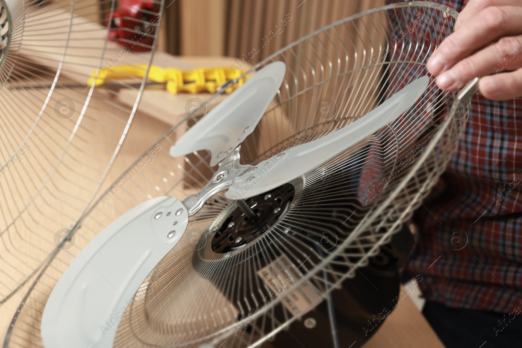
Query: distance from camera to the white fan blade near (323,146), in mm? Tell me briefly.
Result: Its depth is about 512 mm.
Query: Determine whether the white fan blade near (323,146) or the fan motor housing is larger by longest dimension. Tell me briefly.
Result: I think the white fan blade.
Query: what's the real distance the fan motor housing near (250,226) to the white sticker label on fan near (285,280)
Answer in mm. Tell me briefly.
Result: Approximately 69 mm.
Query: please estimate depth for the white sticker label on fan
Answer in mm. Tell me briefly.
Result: Looks like 544 mm.
